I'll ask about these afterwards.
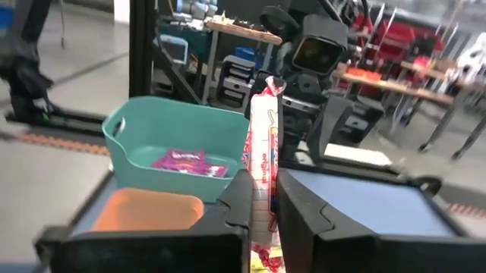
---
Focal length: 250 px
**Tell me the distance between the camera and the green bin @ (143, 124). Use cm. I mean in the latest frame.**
51.7 cm

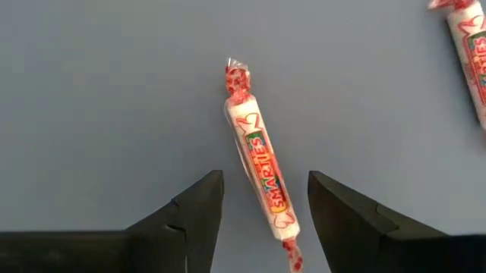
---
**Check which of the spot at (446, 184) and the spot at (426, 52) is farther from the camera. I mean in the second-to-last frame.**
the spot at (426, 52)

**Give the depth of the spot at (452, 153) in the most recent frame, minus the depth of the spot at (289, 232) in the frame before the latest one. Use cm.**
5.1 cm

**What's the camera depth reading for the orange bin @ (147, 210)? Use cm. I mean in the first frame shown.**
36.2 cm

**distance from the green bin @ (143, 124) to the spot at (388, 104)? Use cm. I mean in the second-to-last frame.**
399.0 cm

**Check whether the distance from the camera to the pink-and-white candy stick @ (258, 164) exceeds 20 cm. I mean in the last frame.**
no

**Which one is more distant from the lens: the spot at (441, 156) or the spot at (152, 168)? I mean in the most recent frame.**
the spot at (441, 156)

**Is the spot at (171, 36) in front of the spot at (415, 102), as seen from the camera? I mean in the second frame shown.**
yes

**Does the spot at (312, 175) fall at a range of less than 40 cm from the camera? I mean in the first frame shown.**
no

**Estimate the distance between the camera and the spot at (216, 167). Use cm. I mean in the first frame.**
53.0 cm

